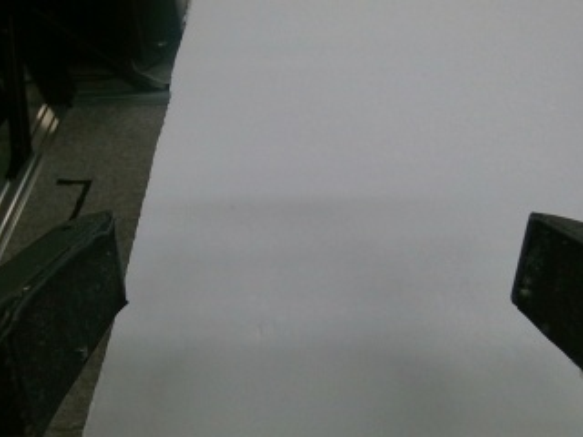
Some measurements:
The range from the camera to the spot at column 401, row 39 is 259 mm.
The distance between the camera and the spot at column 71, row 168 comes out to 1189 mm.
Measured from the camera, the closer of the spot at column 572, row 374 and the spot at column 443, row 31 is the spot at column 572, row 374.
